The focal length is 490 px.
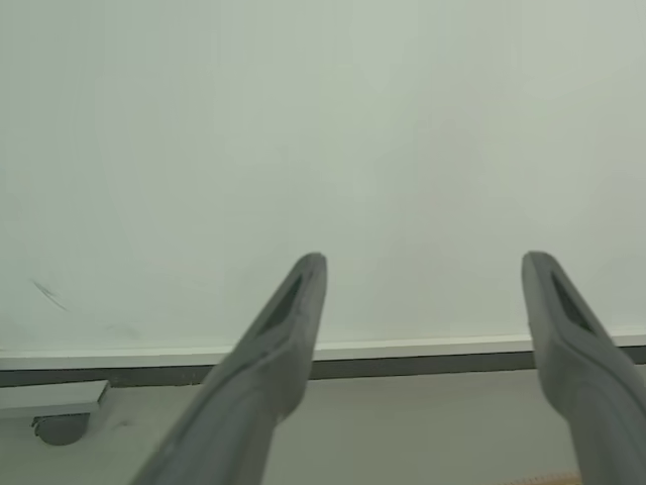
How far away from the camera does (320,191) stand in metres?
0.661

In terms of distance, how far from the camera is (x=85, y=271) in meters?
0.726

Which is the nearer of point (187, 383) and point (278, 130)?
point (278, 130)

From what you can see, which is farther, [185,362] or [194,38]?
[185,362]

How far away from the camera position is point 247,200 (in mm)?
673

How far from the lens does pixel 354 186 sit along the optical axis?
0.655 metres

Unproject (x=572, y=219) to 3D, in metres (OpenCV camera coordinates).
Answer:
(0.354, -0.033, 0.655)

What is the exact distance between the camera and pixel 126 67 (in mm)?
612

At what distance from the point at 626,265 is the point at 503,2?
42.4 cm

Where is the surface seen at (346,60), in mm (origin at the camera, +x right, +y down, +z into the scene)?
(29, -214, 590)

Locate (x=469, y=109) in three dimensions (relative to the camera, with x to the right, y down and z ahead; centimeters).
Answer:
(18.2, -16.7, 60.1)

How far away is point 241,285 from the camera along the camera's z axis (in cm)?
72.8

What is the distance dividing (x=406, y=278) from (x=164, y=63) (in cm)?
40.8

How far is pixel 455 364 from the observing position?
2.574 feet

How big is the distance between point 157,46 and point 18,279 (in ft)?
1.222

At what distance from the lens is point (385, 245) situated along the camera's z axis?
690mm

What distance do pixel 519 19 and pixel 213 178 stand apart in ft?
1.380

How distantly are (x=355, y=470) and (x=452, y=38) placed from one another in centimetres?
56.3

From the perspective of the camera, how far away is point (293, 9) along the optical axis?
57.2cm

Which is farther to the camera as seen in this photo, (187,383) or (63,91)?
(187,383)

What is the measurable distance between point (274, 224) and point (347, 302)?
0.158 metres
